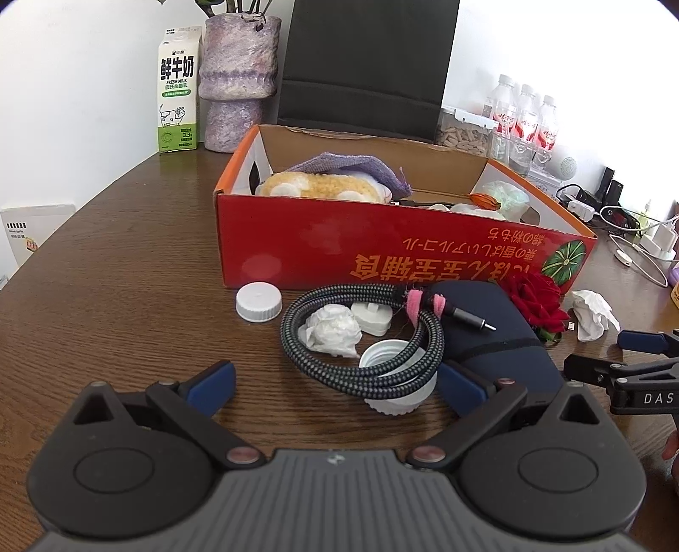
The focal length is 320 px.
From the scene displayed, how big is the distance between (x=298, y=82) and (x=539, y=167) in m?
0.510

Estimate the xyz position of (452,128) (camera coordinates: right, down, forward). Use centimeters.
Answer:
(19.1, -25.9, 45.8)

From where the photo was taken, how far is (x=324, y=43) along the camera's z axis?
1.232 ft

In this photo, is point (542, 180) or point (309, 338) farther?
point (542, 180)

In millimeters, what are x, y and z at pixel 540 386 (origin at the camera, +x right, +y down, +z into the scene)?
(111, 55, 141)

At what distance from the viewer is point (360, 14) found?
348mm

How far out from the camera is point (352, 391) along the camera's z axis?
0.133 m

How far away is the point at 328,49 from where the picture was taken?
382 millimetres

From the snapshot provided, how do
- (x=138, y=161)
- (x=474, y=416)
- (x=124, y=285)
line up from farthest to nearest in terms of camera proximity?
(x=138, y=161) > (x=124, y=285) > (x=474, y=416)

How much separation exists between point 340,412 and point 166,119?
1.755 ft

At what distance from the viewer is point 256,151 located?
30.2 centimetres

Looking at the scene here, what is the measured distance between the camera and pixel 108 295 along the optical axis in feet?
0.619

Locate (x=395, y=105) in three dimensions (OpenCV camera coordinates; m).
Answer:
(0.092, -0.281, 0.435)

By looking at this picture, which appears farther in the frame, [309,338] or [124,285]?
[124,285]

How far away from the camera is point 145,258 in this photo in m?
0.228

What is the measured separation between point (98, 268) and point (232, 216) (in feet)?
0.477

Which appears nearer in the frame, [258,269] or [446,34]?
[258,269]

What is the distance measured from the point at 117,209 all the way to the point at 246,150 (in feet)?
0.577

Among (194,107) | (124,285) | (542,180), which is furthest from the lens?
(542,180)

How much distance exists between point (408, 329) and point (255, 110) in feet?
1.443

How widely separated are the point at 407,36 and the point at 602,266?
45.6 cm

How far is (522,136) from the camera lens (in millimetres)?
506

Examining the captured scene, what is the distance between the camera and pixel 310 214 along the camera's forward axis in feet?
0.590
